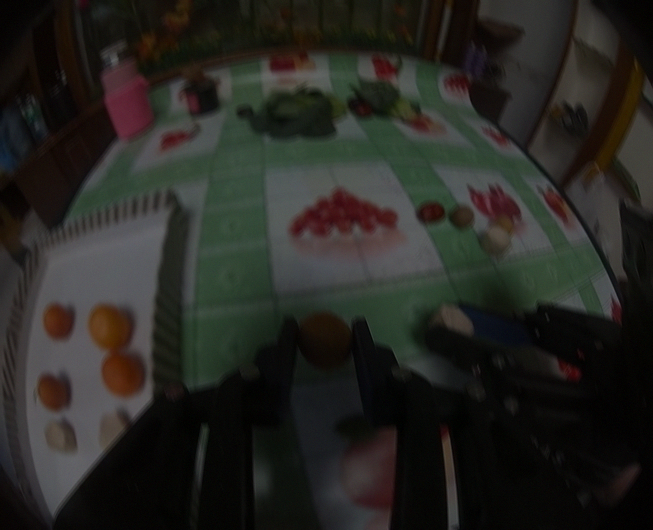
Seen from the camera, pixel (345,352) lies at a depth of 0.11 m.
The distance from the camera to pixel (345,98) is 0.38 m.
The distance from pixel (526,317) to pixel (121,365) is 0.26 m.
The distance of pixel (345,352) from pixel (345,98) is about 0.44 m.
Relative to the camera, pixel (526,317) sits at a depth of 0.12 m.
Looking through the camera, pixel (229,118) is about 0.32 m away.
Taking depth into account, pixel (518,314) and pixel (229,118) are 0.42 m apart.
